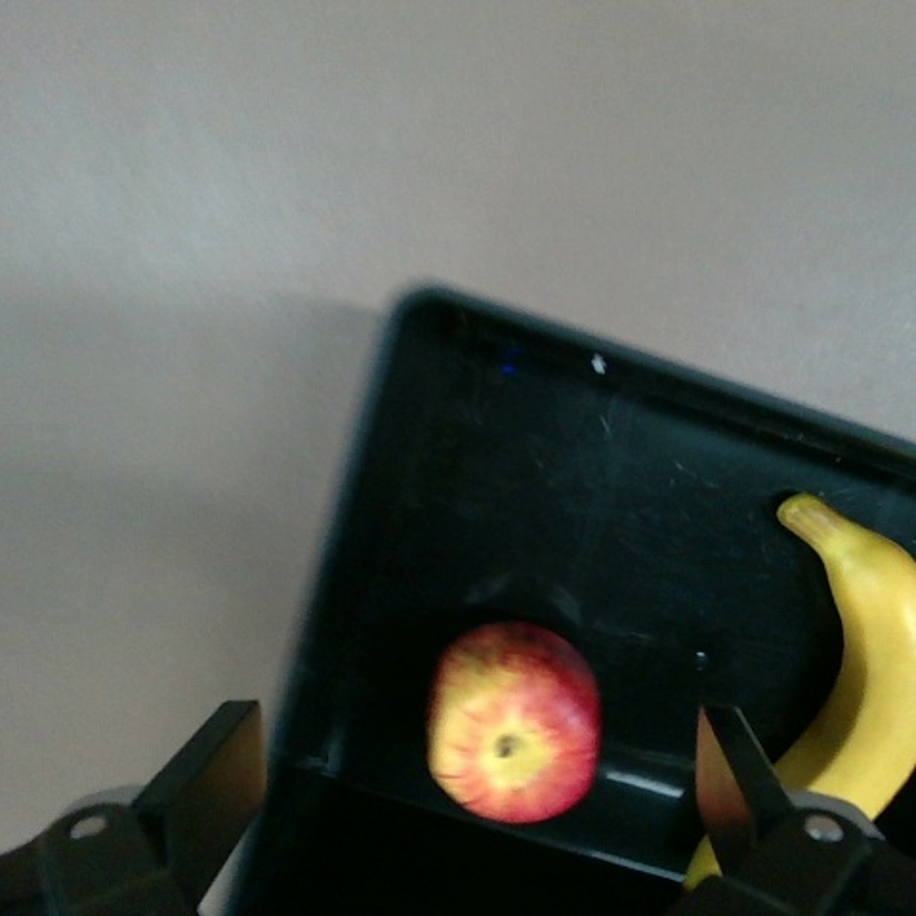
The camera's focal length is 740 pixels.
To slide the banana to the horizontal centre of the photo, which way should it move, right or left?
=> Left
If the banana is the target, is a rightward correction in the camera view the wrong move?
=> No
